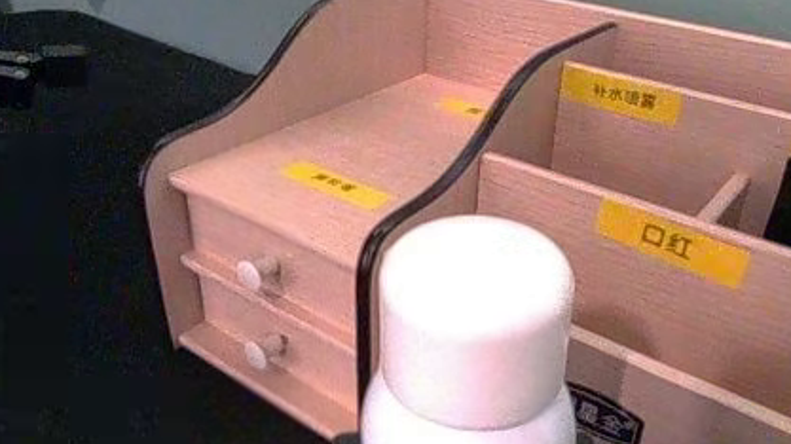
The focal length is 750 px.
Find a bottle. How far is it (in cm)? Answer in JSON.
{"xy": [467, 422], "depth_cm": 12.4}
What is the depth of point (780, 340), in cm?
22.9
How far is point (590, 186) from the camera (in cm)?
25.2
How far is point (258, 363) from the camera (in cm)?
29.5
